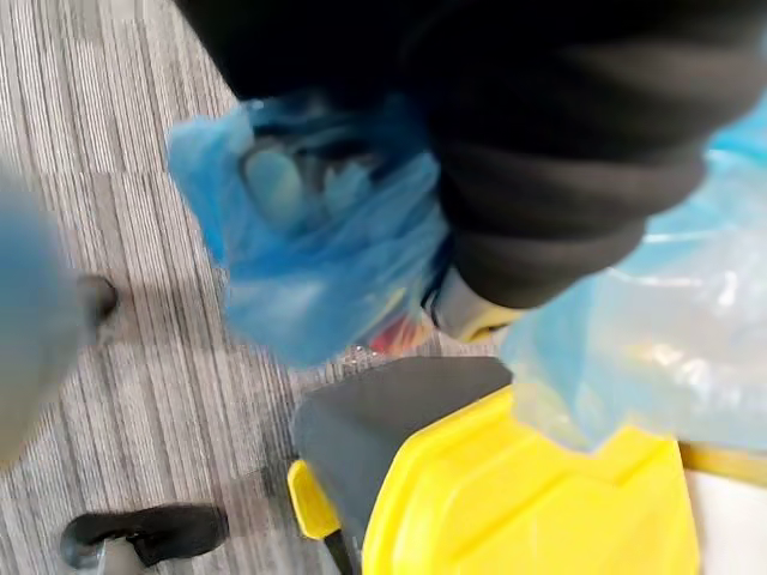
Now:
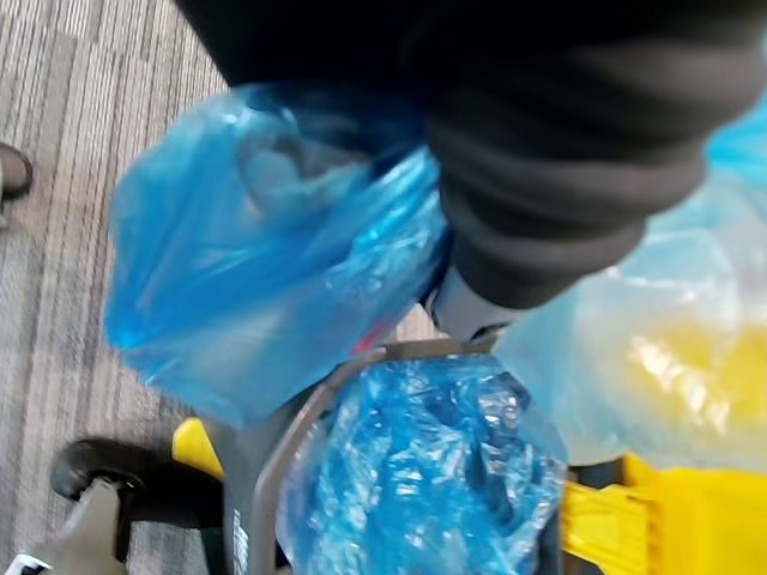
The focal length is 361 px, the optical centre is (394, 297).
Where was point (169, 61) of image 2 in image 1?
hidden
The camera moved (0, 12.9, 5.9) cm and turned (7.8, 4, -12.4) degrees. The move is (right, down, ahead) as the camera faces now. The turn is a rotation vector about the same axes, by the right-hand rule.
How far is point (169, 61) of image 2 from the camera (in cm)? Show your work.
Match in image 1: hidden, so can't triangulate
Depth ≈ 49.0 cm
